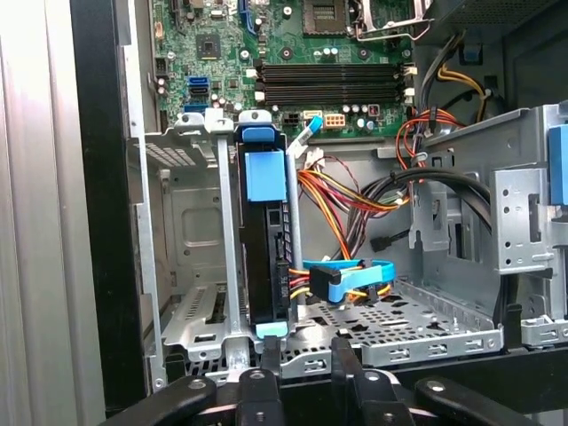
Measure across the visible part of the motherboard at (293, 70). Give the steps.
Actual size ≈ 22.6 cm
Edges: (155, 70), (401, 70)
Size in pixels = 401 - 155 = 246 px
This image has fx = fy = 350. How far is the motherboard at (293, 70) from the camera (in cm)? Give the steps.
Distance = focal length × actual size / size in pixels = 350 × 22.6 / 246 = 32.2 cm
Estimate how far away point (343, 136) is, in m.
0.34
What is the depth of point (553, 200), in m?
0.20
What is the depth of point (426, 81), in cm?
33.7
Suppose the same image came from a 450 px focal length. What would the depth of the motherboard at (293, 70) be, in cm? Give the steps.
Distance = focal length × actual size / size in pixels = 450 × 22.6 / 246 = 41.3 cm
